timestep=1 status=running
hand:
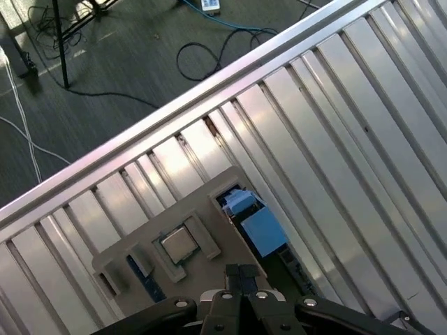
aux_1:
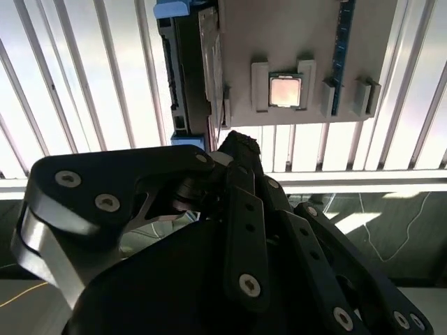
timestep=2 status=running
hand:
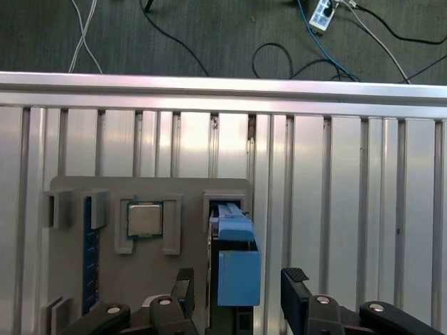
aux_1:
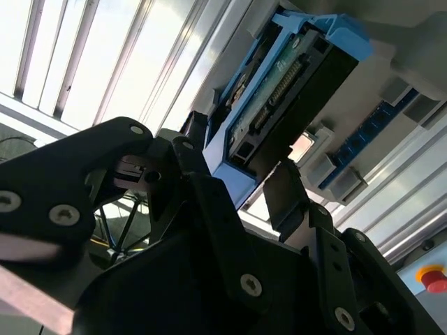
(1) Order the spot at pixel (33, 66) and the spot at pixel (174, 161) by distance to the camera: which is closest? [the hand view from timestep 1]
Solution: The spot at pixel (174, 161)
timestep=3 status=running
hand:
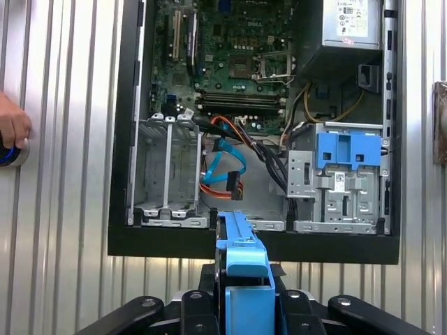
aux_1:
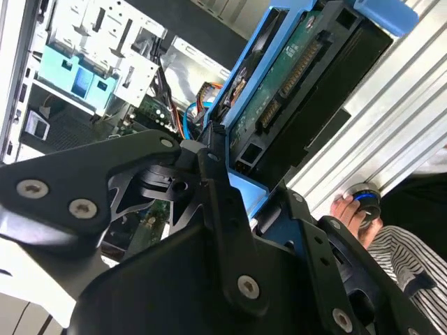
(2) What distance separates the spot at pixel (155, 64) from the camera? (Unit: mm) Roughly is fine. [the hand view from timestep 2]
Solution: 1155 mm
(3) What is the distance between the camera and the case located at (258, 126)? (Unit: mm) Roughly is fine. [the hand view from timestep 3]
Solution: 490 mm
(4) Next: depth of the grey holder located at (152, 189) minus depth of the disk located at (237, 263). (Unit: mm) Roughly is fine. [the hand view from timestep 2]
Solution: 149 mm
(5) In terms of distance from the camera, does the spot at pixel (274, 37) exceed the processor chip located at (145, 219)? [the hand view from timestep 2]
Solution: Yes
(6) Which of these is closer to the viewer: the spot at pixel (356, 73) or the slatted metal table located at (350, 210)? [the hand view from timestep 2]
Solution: The slatted metal table located at (350, 210)
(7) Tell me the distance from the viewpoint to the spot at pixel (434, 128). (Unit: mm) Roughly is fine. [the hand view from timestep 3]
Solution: 532 mm
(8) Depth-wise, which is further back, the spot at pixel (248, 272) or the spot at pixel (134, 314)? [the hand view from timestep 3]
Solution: The spot at pixel (248, 272)
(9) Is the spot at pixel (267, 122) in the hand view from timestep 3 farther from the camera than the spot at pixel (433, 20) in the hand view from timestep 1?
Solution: Yes
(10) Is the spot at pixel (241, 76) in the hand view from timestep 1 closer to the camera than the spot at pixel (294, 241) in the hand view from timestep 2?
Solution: No
